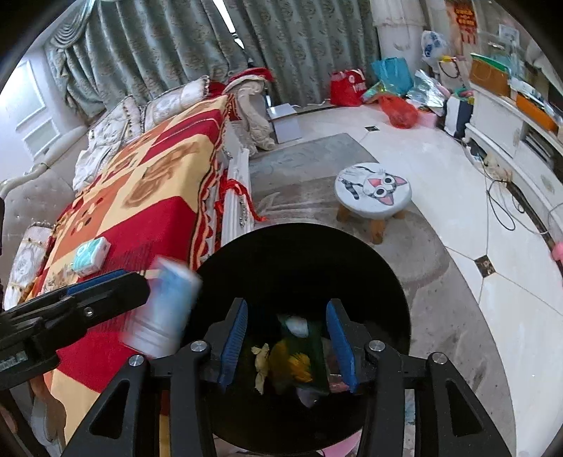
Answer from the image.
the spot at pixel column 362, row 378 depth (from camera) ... 2.5 inches.
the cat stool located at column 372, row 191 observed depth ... 25.0 inches.
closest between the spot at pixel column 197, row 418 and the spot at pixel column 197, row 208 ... The spot at pixel column 197, row 418.
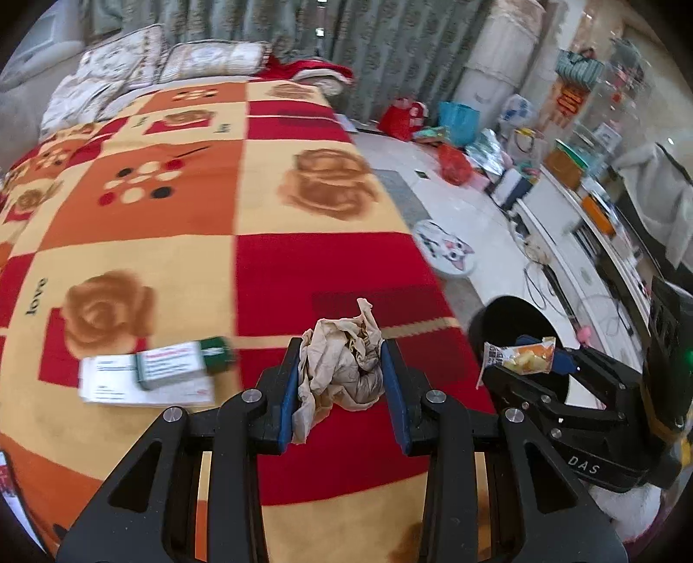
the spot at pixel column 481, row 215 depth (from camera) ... 57.4 inches.
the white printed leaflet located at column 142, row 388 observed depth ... 5.5 inches.
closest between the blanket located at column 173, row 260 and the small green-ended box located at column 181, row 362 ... The small green-ended box.
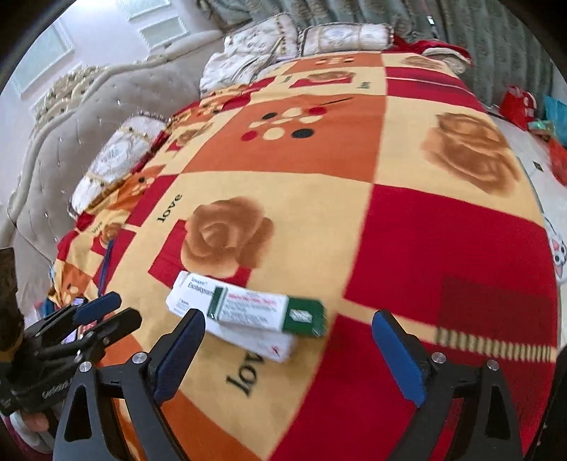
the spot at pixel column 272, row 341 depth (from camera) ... 5.4 inches.
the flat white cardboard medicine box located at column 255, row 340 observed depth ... 5.5 inches.
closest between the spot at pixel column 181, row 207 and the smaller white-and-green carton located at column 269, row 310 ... The smaller white-and-green carton located at column 269, row 310.
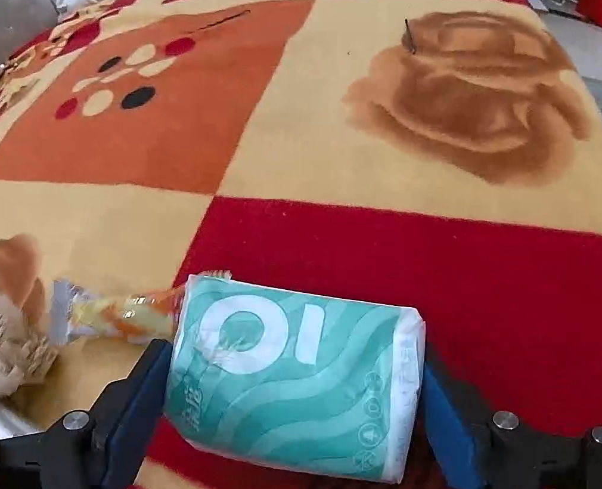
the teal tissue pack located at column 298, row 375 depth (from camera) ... 3.8 inches.
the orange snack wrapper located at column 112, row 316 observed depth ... 5.3 inches.
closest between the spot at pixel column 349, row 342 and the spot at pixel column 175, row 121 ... The spot at pixel column 349, row 342.
